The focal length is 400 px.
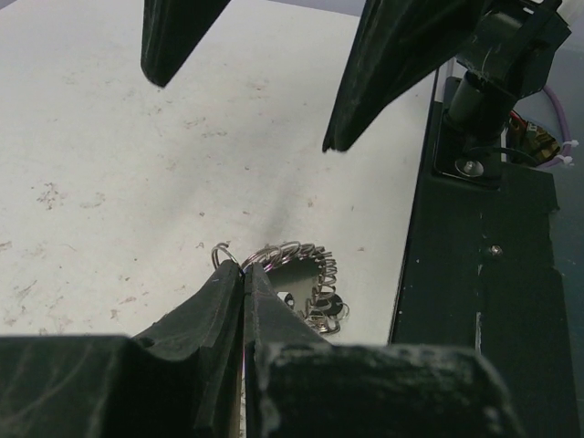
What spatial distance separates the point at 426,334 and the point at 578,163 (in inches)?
12.12

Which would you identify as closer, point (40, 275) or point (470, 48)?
point (40, 275)

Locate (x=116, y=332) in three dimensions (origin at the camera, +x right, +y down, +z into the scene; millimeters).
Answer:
(-140, 90, 301)

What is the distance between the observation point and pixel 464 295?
353mm

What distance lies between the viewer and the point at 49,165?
406 mm

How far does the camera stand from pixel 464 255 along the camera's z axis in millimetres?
380

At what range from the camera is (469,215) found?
0.411 metres

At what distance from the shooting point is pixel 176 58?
0.169 metres

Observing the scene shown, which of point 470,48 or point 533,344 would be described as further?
point 470,48

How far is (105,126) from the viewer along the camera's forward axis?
453 mm

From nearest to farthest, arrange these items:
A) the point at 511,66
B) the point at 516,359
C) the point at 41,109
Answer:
the point at 516,359 < the point at 511,66 < the point at 41,109

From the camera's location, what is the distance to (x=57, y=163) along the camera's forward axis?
0.409 meters

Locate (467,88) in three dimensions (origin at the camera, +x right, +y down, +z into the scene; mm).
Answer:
(189, -141, 446)

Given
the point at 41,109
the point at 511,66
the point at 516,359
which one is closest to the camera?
the point at 516,359

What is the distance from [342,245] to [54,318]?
25.7cm

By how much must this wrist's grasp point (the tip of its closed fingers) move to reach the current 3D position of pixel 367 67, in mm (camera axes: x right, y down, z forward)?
(43, -68, -18)

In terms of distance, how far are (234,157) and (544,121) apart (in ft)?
1.303

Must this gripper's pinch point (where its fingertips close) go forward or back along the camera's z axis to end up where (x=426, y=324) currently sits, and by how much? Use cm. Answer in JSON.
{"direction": "forward", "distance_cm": 18.5}

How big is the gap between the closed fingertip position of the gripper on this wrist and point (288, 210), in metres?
0.250

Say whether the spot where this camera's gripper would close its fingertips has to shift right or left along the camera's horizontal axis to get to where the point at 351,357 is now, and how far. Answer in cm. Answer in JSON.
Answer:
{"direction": "right", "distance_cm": 2.4}

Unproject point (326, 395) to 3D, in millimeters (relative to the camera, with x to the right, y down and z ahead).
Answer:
(3, 14, 31)

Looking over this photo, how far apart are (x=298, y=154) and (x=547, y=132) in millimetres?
314

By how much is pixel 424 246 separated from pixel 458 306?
62mm

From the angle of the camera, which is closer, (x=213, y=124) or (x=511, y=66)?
(x=511, y=66)

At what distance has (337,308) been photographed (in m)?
0.331

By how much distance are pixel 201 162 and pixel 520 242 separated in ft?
1.083

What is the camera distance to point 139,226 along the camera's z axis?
0.367m
